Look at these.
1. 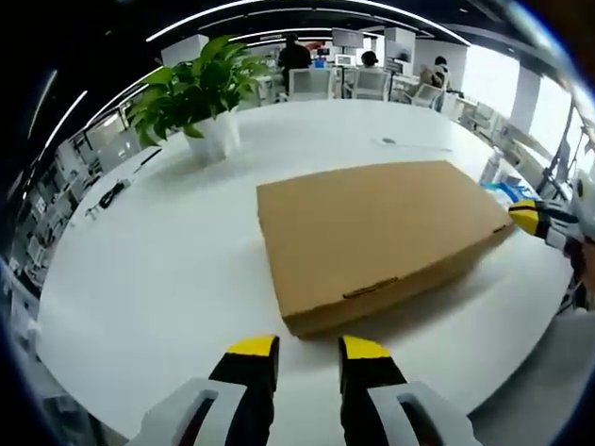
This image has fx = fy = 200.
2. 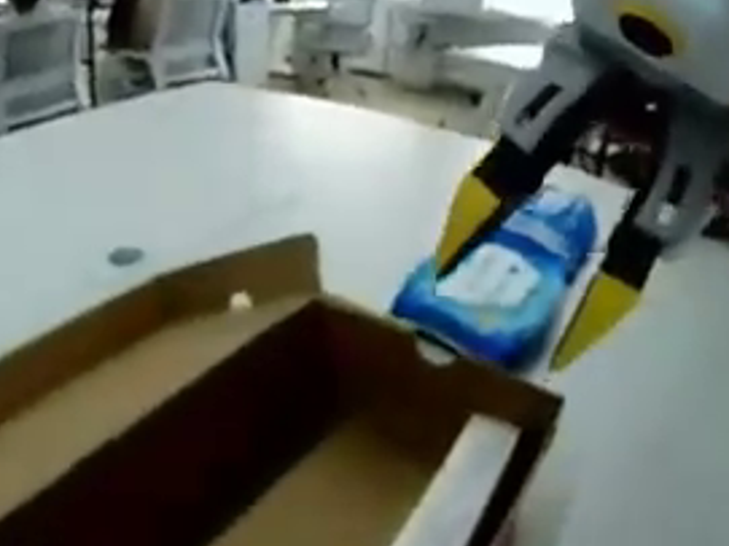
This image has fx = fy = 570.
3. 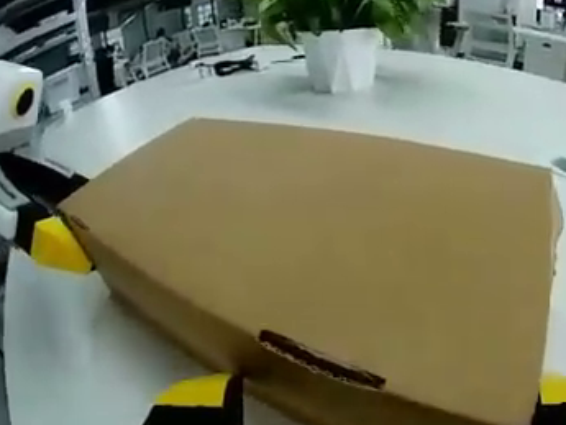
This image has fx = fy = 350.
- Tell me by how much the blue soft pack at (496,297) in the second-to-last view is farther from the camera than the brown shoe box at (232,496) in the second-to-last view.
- The blue soft pack at (496,297) in the second-to-last view is 153 mm farther back.
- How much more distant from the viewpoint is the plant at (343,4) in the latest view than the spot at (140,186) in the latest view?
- Something like 310 mm.
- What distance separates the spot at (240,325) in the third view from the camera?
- Approximately 105 mm.
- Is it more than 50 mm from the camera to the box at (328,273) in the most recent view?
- Yes.
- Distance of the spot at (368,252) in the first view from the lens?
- 152 mm, roughly.
